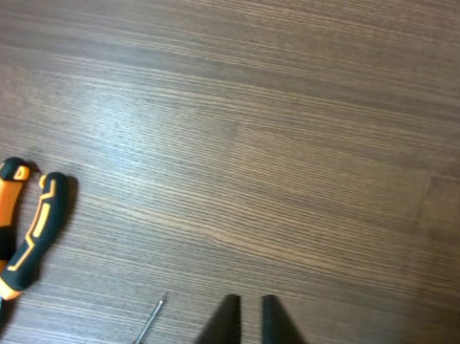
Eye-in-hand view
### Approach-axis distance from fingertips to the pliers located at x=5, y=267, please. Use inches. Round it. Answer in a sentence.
Projected onto the approach axis, the distance from the fingertips to the pliers located at x=5, y=267 comes to 5 inches.

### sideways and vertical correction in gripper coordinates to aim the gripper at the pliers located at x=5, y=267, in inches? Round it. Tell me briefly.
The gripper should go 7 inches left and 4 inches down.

